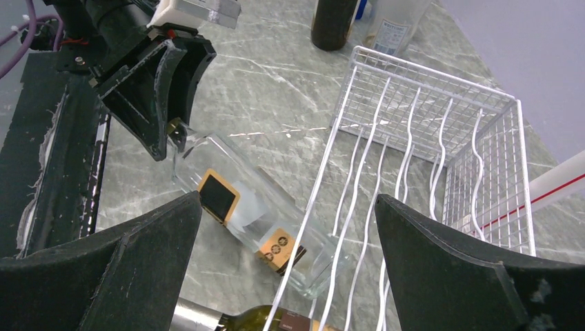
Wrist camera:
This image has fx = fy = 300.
Q: Check whether the distance from the camera to the spot at (245, 34) is below 280 mm.
A. No B. Yes
A: A
Q: How far is the spot at (248, 125) away from the spot at (27, 64)?
A. 354 mm B. 147 mm C. 228 mm
A: A
Q: From the camera, how far is the spot at (457, 74)?
A. 1016 mm B. 1739 mm C. 594 mm
A: C
Q: Which would the camera see as farther away: the spot at (463, 204) or the spot at (162, 219)?
A. the spot at (463, 204) B. the spot at (162, 219)
A: A
Q: Tell me how far into the scene the spot at (27, 64) sits, measured from the camera.
A. 234 mm B. 459 mm
A: B
Q: Camera-to-spot at (248, 125) range?
A. 655 mm B. 460 mm
A: B
Q: The spot at (242, 147) — depth?
A. 437 mm B. 716 mm C. 1171 mm
A: A
Q: If you stretched a string from the spot at (245, 34) straight to the spot at (162, 219), how long would it be?
A. 1160 mm B. 248 mm C. 115 mm D. 537 mm
A: D
